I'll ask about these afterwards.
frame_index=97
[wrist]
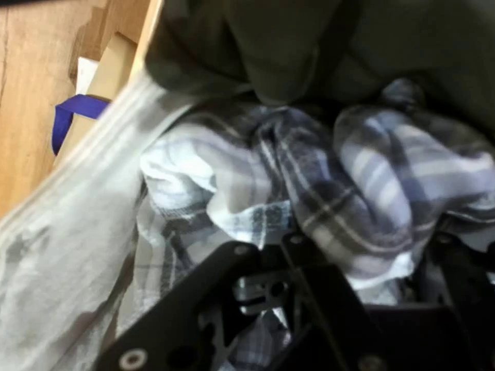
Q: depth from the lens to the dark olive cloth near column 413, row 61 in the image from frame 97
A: About 10.9 centimetres
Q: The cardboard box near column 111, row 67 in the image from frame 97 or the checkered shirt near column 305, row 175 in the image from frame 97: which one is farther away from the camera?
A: The cardboard box
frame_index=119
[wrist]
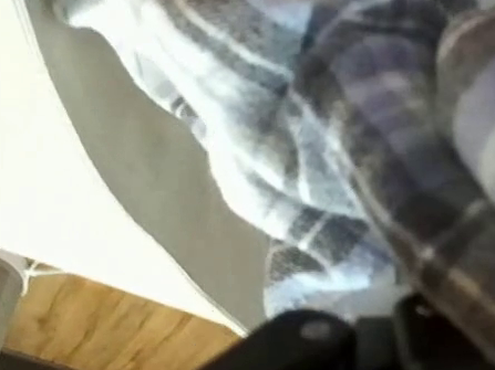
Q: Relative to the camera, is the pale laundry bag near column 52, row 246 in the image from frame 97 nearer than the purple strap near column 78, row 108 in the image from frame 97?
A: Yes
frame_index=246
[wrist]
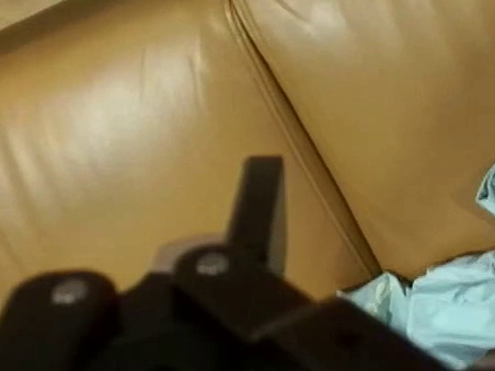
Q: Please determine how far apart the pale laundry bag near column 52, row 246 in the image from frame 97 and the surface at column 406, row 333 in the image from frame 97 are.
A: About 11.3 centimetres
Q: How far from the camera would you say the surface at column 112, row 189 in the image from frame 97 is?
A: About 14.0 centimetres
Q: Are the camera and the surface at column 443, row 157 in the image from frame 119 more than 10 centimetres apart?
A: Yes
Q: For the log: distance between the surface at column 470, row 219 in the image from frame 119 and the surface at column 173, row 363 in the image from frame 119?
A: About 206.1 centimetres
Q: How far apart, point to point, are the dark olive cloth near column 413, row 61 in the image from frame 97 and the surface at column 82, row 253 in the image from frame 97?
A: About 13.3 centimetres
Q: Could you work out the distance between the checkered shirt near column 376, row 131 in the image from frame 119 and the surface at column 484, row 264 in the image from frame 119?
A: About 2.9 centimetres
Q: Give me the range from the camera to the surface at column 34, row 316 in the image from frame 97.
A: About 13.9 centimetres
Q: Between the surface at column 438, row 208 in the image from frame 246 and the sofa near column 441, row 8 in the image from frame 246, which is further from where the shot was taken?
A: The surface at column 438, row 208 in the image from frame 246
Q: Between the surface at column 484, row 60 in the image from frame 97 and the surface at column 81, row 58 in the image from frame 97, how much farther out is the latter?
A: About 54.3 centimetres
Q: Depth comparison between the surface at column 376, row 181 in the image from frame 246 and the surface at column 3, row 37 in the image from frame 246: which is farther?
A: The surface at column 3, row 37 in the image from frame 246
